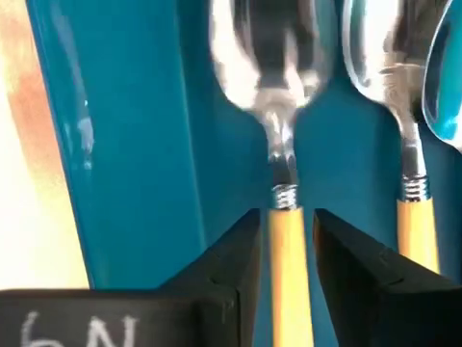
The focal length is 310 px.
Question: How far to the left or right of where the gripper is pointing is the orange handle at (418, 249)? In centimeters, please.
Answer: Right 4.7 cm.

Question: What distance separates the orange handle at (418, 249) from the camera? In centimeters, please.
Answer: 11.5 cm.

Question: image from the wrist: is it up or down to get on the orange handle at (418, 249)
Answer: Down.

